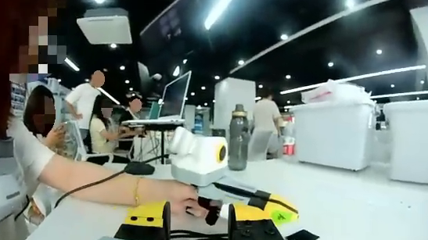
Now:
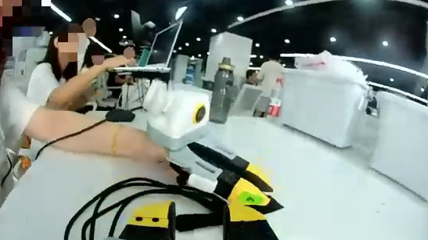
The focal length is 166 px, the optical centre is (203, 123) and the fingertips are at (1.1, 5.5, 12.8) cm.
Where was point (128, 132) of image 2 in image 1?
[150, 182]
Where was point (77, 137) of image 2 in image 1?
[97, 186]
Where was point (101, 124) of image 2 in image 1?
[120, 175]
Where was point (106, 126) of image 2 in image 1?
[125, 177]
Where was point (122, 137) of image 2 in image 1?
[143, 187]
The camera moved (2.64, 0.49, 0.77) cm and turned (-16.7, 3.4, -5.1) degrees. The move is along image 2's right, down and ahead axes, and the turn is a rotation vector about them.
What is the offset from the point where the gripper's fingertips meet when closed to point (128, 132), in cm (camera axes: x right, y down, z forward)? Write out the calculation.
In image 1: (150, 182)
Lens distortion: too large to triangulate
Depth ≈ 25.7 cm
Right of the camera ≈ -12.5 cm
Down from the camera ≈ 1.5 cm
From the fingertips = (right, down, depth) - fingertips = (-12.5, 1.5, 25.7) - (1.1, 5.5, 12.8) = (-13.6, -4.0, 12.9) cm
Between the fingers? no
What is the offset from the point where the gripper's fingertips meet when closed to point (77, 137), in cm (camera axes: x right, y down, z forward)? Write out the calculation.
In image 1: (97, 186)
Lens distortion: too large to triangulate
Depth ≈ 23.7 cm
Right of the camera ≈ -22.9 cm
Down from the camera ≈ 2.5 cm
From the fingertips = (right, down, depth) - fingertips = (-22.9, 2.5, 23.7) - (1.1, 5.5, 12.8) = (-24.0, -3.0, 10.9) cm
Between the fingers? no
